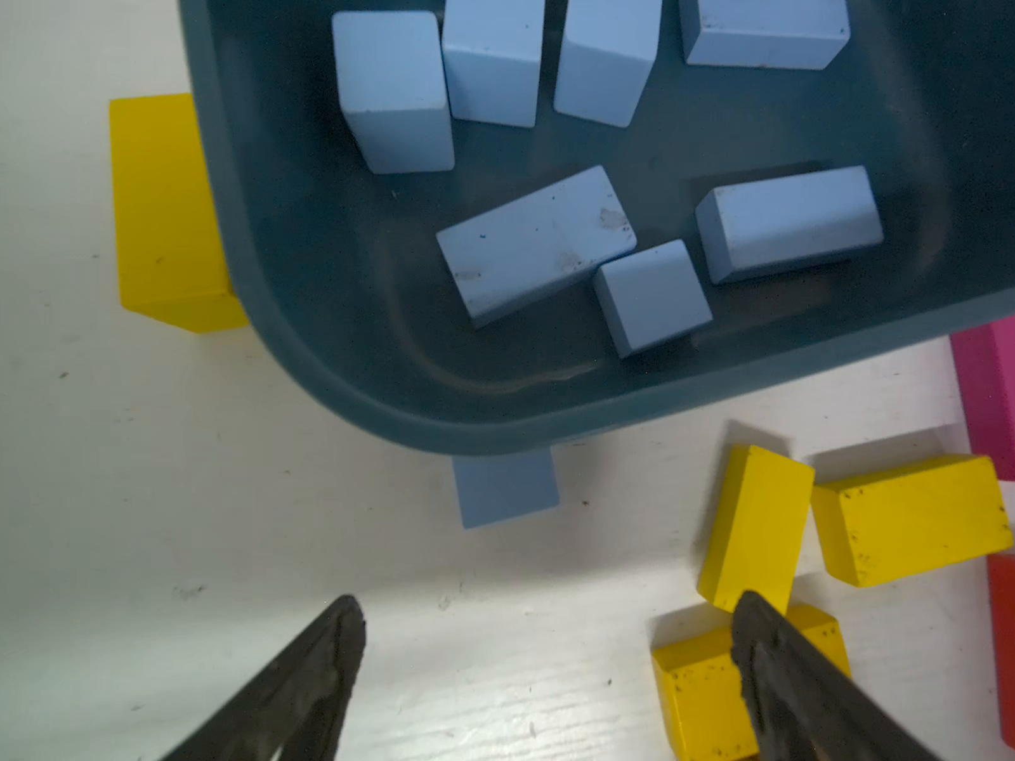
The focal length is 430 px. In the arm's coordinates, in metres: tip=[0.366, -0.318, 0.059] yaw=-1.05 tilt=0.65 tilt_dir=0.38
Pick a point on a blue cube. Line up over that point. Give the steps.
Blue cube: at (648, 286)
Where the gripper would land: (535, 564)
Error right in the picture ≈ 0.035 m
Error up in the picture ≈ 0.084 m
Picture right, in the arm's axes = (cos(yaw), sin(yaw)) = (cos(-1.05), sin(-1.05)) = (0.498, -0.867)
Picture up, in the arm's axes = (-sin(yaw), cos(yaw)) = (0.867, 0.498)
Move = error right · picture right + error up · picture up = 0.035 · (0.498, -0.867) + 0.084 · (0.867, 0.498) = (0.090, 0.011) m
Goal = tip + move = (0.366, -0.318) + (0.090, 0.011) = (0.456, -0.307) m
Length of the move = √(0.090² + 0.011²) = 0.091 m
Already lined up (within 0.02 m)? 0.091 ≥ 0.02, so no
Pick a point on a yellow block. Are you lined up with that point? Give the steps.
Yellow block: at (901, 521)
Where the gripper would land: (535, 564)
Error right in the picture ≈ 0.121 m
Error up in the picture ≈ 0.011 m
Picture right, in the arm's axes = (cos(yaw), sin(yaw)) = (cos(-1.05), sin(-1.05)) = (0.498, -0.867)
Picture up, in the arm's axes = (-sin(yaw), cos(yaw)) = (0.867, 0.498)
Move = error right · picture right + error up · picture up = 0.121 · (0.498, -0.867) + 0.011 · (0.867, 0.498) = (0.070, -0.099) m
Goal = tip + move = (0.366, -0.318) + (0.070, -0.099) = (0.436, -0.417) m
Length of the move = √(0.070² + (-0.099)²) = 0.121 m
Lined up (within 0.02 m)? 0.121 ≥ 0.02, so no
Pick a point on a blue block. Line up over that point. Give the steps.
Blue block: at (787, 223)
Where the gripper would land: (535, 564)
Error right in the picture ≈ 0.087 m
Error up in the picture ≈ 0.107 m
Picture right, in the arm's axes = (cos(yaw), sin(yaw)) = (cos(-1.05), sin(-1.05)) = (0.498, -0.867)
Picture up, in the arm's axes = (-sin(yaw), cos(yaw)) = (0.867, 0.498)
Move = error right · picture right + error up · picture up = 0.087 · (0.498, -0.867) + 0.107 · (0.867, 0.498) = (0.136, -0.022) m
Goal = tip + move = (0.366, -0.318) + (0.136, -0.022) = (0.502, -0.340) m
Length of the move = √(0.136² + (-0.022)²) = 0.138 m
Already lined up (within 0.02 m)? 0.138 ≥ 0.02, so no
